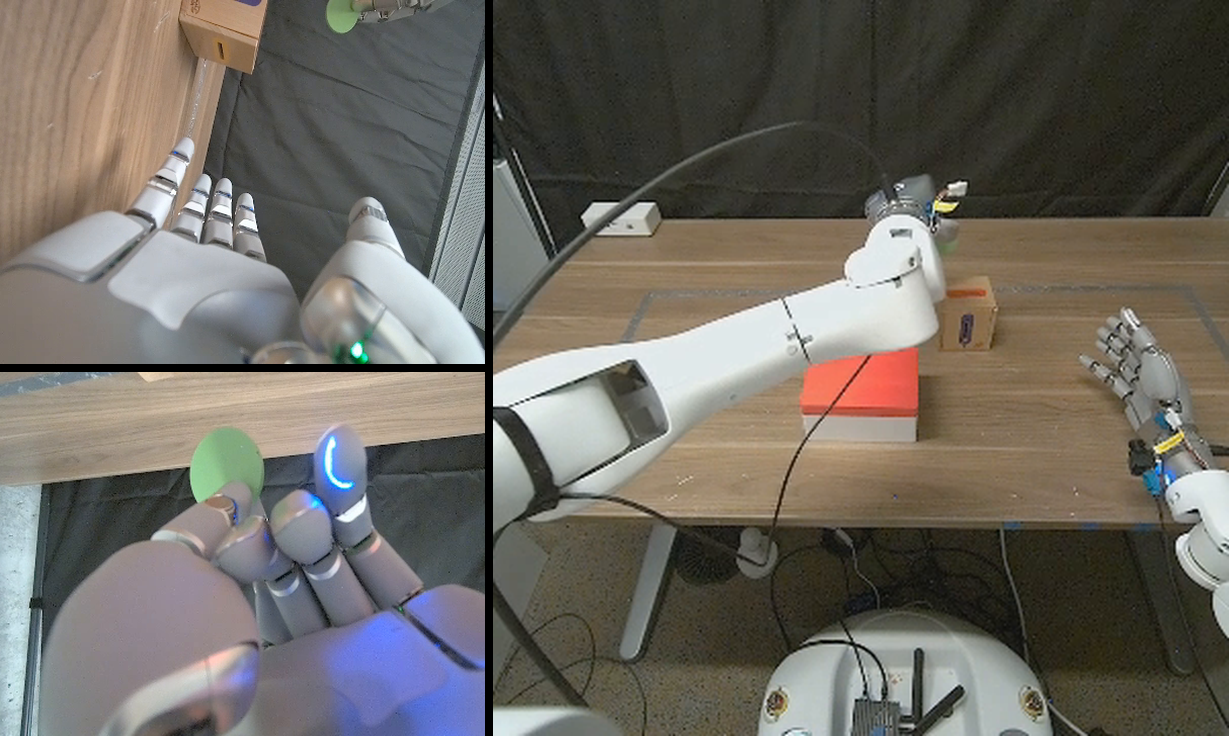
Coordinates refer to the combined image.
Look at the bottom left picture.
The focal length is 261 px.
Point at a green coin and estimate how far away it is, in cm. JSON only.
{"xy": [226, 465], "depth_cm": 12.8}
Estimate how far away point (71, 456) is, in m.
0.49
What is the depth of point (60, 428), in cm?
41.4
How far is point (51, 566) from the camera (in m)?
0.66
